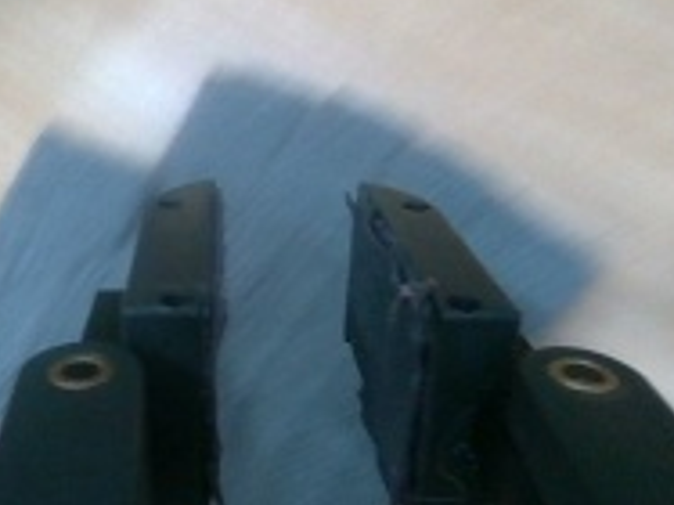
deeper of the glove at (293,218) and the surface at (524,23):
The surface at (524,23)
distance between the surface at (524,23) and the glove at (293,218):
8.4 cm
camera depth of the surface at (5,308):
17.2 cm
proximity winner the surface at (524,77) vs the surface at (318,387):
The surface at (318,387)
